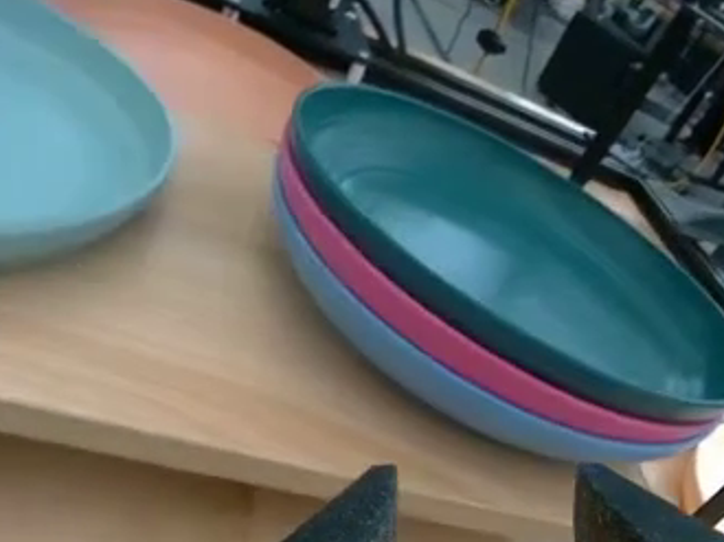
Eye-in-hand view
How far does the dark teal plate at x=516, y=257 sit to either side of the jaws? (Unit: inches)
Right: 1.2 in.

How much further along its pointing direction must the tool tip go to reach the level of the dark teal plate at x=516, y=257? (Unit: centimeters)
22.6 cm.

